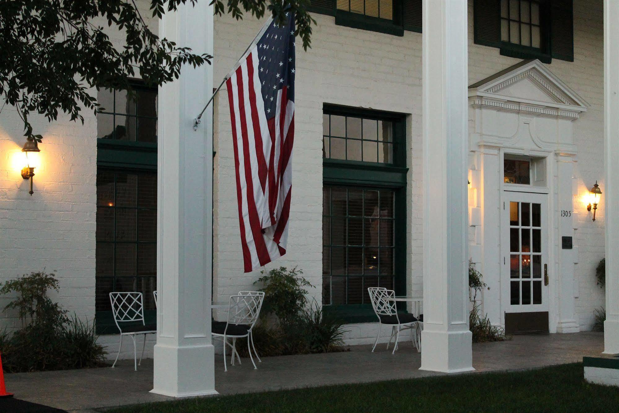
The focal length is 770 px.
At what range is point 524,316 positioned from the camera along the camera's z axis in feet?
41.9

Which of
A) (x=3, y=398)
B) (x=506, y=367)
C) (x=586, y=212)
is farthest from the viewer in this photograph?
(x=586, y=212)

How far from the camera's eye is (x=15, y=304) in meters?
8.44

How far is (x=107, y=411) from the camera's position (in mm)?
5984

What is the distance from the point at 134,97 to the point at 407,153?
7.09m

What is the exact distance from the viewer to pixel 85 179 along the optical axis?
30.2ft

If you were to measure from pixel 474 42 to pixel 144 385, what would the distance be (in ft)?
26.5

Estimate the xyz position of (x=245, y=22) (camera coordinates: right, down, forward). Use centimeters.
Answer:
(-87, -251, 1049)

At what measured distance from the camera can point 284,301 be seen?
33.2 ft

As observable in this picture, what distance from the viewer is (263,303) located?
406 inches

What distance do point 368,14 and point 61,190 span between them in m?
5.44

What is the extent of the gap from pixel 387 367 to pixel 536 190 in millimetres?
5541

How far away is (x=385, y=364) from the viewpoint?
9125 millimetres

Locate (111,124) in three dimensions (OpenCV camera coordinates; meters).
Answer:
(-2.51, -1.03, 9.70)

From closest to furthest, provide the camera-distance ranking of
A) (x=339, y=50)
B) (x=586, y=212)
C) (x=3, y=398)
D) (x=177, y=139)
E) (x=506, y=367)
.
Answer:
(x=3, y=398)
(x=177, y=139)
(x=506, y=367)
(x=339, y=50)
(x=586, y=212)

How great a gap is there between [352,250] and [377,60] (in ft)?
9.50

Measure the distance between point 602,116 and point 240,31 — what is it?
284 inches

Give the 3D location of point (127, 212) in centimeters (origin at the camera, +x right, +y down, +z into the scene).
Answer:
(-232, 7, 975)

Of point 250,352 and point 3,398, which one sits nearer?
point 3,398

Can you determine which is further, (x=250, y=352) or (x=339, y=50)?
(x=339, y=50)

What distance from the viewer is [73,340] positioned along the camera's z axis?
28.3 ft

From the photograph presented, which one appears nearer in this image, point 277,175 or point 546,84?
point 277,175

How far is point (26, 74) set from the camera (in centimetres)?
523
